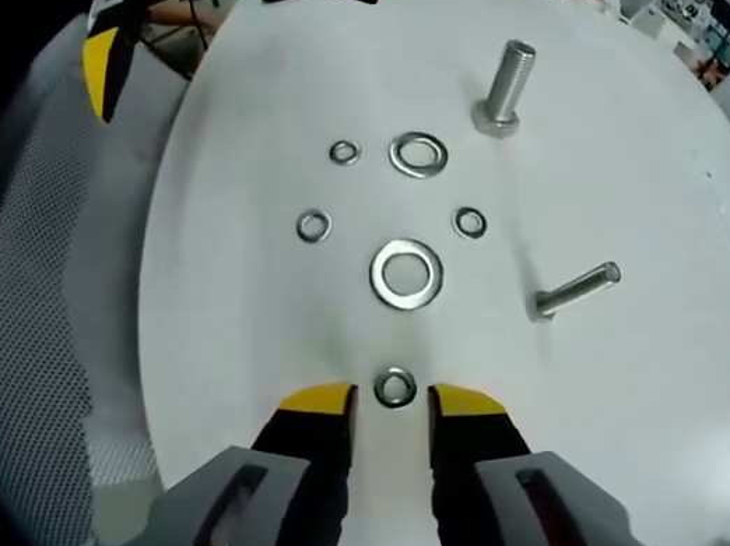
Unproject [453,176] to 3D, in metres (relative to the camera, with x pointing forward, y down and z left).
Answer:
(0.160, -0.056, -0.051)

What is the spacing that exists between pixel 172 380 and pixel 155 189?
136mm

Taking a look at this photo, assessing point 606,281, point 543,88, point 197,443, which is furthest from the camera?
point 543,88

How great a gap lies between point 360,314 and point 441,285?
0.04 meters

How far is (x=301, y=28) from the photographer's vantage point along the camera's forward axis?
23.1cm

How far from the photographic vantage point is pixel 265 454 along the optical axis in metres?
0.07

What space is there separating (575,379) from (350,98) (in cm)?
22.9

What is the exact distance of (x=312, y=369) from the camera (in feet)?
0.44

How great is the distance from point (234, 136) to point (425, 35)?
0.668ft

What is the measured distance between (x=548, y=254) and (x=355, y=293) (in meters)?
0.11

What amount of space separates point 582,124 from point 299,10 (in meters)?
0.34

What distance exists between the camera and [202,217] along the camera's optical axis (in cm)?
16.2

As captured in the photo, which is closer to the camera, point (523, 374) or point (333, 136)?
point (523, 374)

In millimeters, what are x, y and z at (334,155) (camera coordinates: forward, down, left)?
(169, -71, 19)

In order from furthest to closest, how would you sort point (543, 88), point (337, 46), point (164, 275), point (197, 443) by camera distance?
1. point (337, 46)
2. point (543, 88)
3. point (164, 275)
4. point (197, 443)

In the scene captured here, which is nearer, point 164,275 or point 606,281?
point 606,281

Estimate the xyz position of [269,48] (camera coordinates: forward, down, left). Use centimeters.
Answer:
(22.0, -22.1, 9.9)

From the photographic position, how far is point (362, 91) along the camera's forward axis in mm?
187

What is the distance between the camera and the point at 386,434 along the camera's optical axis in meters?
0.12

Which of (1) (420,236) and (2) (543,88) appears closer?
(1) (420,236)

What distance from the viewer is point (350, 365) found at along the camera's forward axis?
13.3 cm

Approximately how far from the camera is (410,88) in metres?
0.19

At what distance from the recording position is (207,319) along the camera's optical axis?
0.14m
